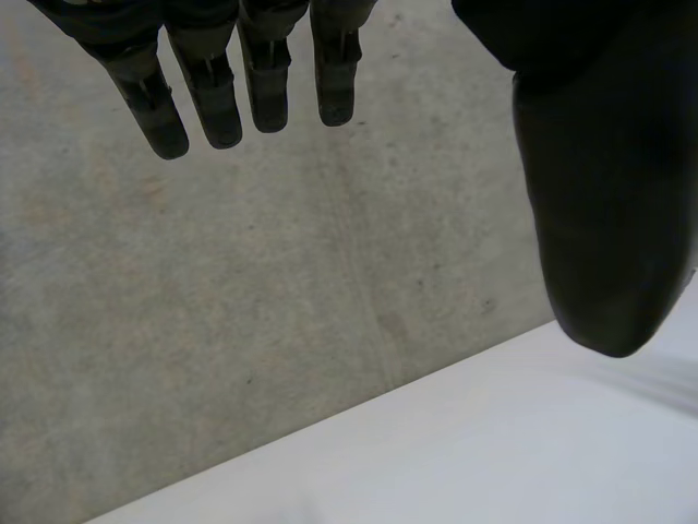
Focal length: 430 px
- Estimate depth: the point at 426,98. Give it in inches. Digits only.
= 27.8
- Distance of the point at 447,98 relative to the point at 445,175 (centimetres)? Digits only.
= 12.8
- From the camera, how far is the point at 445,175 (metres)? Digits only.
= 0.720
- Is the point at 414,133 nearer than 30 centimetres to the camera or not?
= No.
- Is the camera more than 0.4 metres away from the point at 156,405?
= Yes.
